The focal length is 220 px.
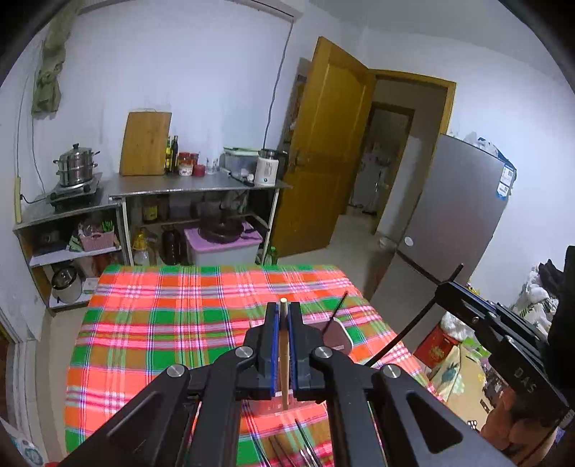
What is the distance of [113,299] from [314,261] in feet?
6.150

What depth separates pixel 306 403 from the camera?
319 millimetres

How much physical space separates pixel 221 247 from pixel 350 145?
146.5cm

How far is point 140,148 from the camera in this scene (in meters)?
1.119

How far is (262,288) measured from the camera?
589mm

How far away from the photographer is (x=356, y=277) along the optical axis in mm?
2075

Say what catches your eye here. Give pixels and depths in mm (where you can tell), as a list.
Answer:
- pale wooden chopstick (284, 356)
- table (151, 323): 387 mm
- dark chopstick (335, 312)

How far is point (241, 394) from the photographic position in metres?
0.067

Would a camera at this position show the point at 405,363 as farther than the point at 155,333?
Yes

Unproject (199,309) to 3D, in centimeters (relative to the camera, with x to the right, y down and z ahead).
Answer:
(-19.3, 13.3, 46.3)

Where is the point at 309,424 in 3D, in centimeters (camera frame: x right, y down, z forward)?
(4.2, 30.0, 29.6)

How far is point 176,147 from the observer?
1.279 m

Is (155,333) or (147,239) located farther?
(147,239)

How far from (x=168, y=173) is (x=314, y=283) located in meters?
1.274

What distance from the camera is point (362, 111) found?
66.16 inches

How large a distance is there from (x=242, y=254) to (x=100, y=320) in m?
1.241

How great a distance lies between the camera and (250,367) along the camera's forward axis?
0.075 m

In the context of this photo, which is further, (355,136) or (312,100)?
(355,136)
